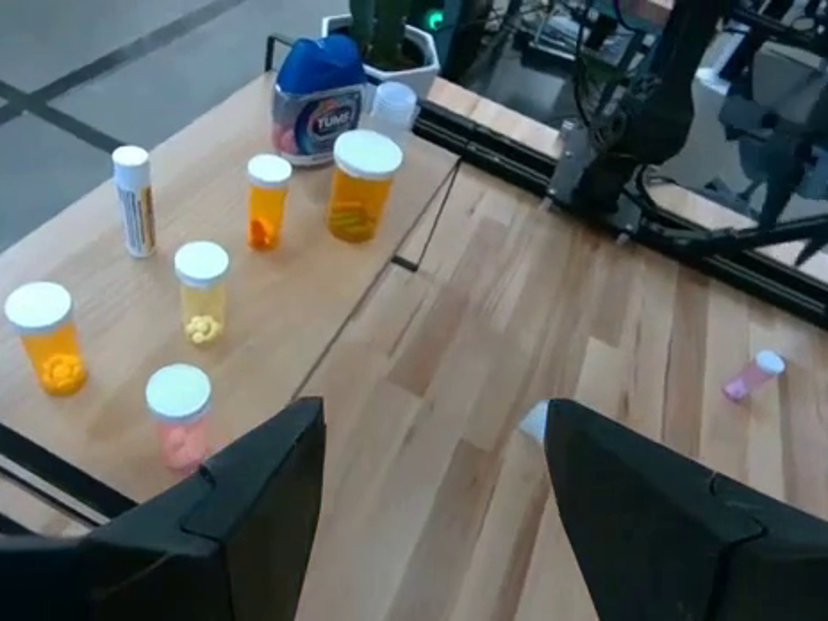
If the gripper moves right in the camera's view, relative to the slim white vial is it heading toward it or away from it?
Away from it
Shifting my gaze from the round blue bottle located at (316, 97) to the slim white vial in this shot, do my eyes move left or right?
Left
Making a collage where they overlap and the real depth order is kept, which of the shelf stand orange bottles located at (59, 336) or the round blue bottle located at (316, 97) goes behind?
The round blue bottle
Which way, left or right, should a helper shove the round blue bottle located at (316, 97), as seen by the camera, so the gap between it and the gripper grows?
Left
To tap the shelf stand orange bottles located at (59, 336) on the edge nearest to the gripper, which edge should the gripper aim for, right or left as seen by the camera?
Right
If the left side of the image is trimmed away right up to the gripper, is the shelf stand orange bottles located at (59, 336) removed?
Yes
